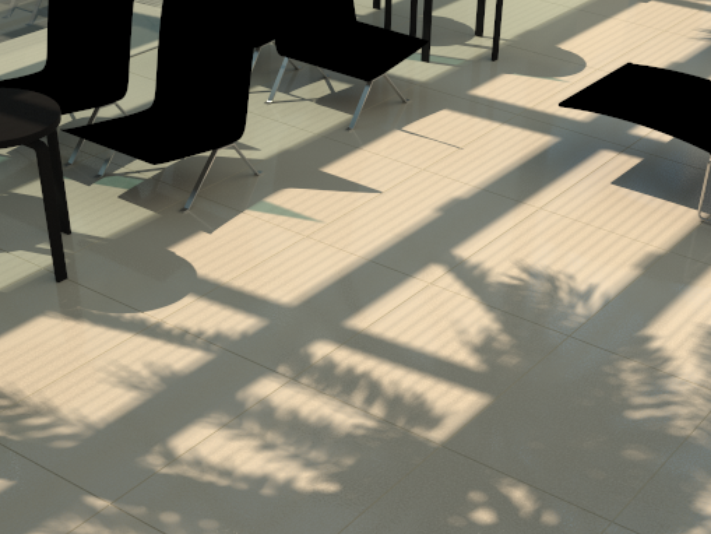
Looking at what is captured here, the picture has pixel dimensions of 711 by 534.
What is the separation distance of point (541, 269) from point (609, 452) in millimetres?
1614

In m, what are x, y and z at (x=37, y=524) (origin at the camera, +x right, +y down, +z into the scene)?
(-1.23, 0.99, 4.66)

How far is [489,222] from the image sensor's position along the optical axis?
7006 millimetres

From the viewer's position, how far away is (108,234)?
6778 millimetres

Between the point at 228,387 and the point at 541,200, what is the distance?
8.53 feet

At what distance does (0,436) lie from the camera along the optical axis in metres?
5.15

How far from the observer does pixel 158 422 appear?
17.3ft

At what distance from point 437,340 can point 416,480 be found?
110 centimetres

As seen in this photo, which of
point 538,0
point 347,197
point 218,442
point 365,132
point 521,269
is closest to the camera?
point 218,442

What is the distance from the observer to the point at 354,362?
5709 millimetres

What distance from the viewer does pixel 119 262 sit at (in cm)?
651

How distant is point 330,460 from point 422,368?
0.83 metres

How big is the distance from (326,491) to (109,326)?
1632 mm

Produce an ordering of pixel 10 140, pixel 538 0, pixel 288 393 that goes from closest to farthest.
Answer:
1. pixel 288 393
2. pixel 10 140
3. pixel 538 0

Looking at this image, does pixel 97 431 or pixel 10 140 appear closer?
pixel 97 431

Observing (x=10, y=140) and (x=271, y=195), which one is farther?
(x=271, y=195)

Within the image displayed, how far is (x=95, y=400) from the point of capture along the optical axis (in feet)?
17.7

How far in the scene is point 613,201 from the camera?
287 inches

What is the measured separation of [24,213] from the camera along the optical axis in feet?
22.9

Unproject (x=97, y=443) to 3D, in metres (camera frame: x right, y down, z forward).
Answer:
(-1.09, 0.74, 5.12)

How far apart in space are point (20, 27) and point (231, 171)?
6.11ft

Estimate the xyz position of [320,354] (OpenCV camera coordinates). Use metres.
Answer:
(-0.16, 0.41, 5.76)

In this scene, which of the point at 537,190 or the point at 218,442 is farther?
the point at 537,190
